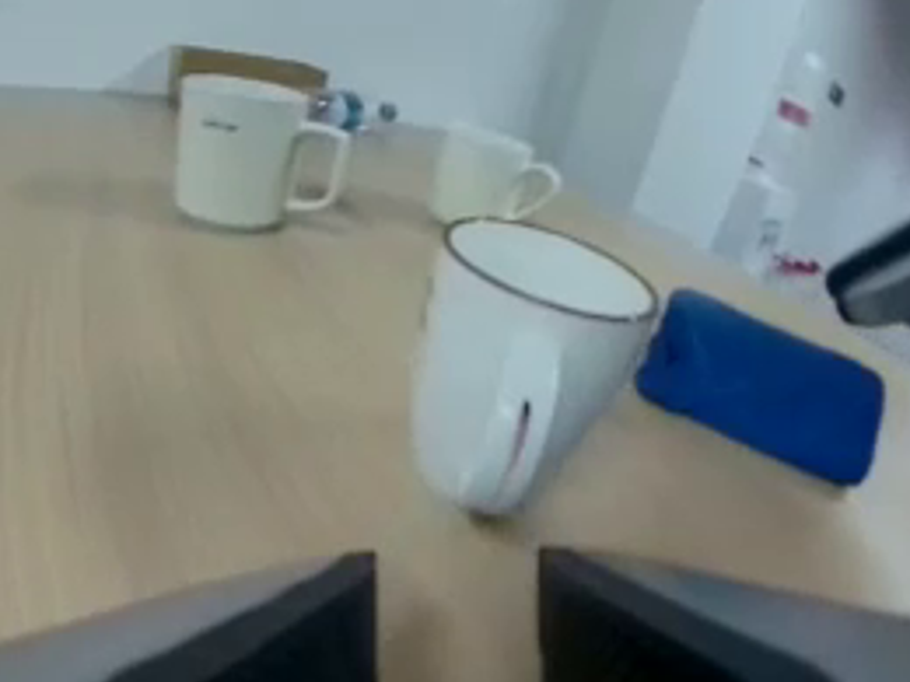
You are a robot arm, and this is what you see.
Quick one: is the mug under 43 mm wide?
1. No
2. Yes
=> 1. No
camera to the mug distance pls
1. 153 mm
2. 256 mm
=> 1. 153 mm
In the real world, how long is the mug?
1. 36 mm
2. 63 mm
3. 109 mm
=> 3. 109 mm
